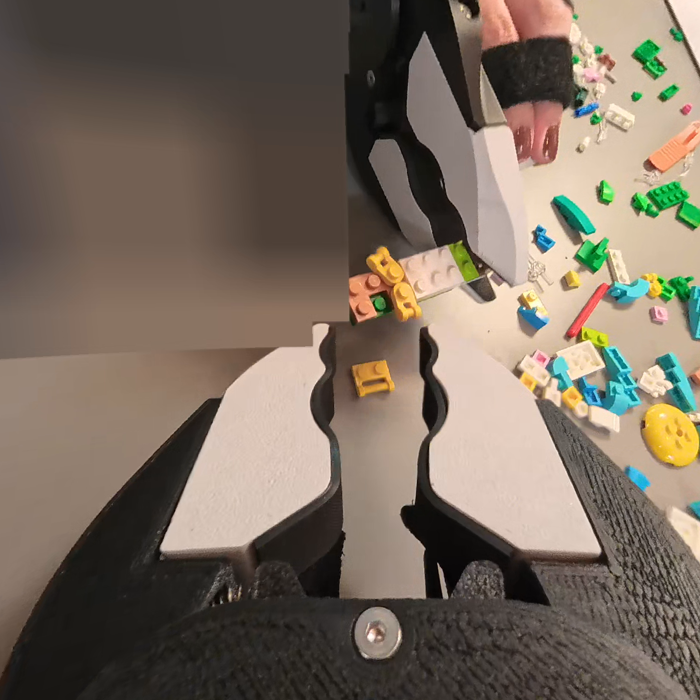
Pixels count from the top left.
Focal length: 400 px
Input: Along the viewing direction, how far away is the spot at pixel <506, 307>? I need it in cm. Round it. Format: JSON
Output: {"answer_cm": 21}
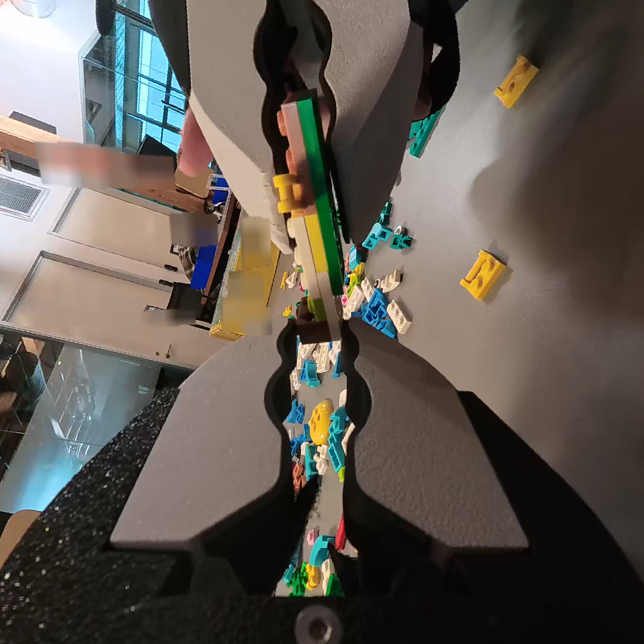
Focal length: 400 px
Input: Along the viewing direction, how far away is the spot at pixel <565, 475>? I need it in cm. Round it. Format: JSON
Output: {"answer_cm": 11}
